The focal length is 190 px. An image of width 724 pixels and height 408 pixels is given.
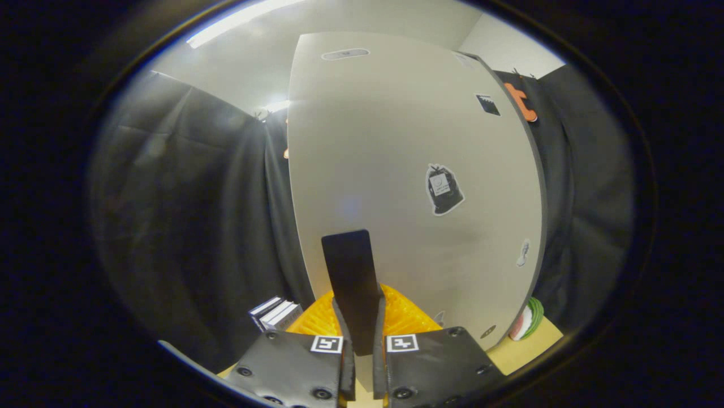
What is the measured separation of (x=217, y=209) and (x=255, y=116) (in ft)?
2.020

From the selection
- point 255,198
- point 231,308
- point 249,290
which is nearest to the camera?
point 231,308

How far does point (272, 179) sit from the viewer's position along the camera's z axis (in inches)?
31.65

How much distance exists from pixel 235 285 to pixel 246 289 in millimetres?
57

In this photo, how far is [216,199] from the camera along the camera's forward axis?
0.553 m

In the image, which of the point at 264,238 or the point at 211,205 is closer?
the point at 211,205

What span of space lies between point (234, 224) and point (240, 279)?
26.7 cm

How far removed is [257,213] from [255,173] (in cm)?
22.9

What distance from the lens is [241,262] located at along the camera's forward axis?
0.617m

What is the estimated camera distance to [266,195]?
2.661 ft

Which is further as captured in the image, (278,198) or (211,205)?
(278,198)

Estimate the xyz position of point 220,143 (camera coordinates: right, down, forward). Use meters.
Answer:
(-0.626, -0.332, 0.556)

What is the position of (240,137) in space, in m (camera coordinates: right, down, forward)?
(-0.608, -0.406, 0.666)

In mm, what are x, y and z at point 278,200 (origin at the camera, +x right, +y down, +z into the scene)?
(-411, -56, 794)

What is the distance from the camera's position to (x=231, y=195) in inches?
24.65

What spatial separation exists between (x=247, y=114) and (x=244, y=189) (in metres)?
0.474

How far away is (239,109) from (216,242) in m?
0.737

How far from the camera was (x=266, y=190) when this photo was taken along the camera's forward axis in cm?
81.5

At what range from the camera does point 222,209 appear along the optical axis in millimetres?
579

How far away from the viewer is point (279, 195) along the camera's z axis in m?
0.794

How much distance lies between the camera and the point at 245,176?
709 mm

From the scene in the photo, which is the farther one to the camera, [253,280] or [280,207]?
[280,207]

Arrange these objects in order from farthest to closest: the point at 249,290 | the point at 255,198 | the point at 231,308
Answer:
the point at 255,198
the point at 249,290
the point at 231,308
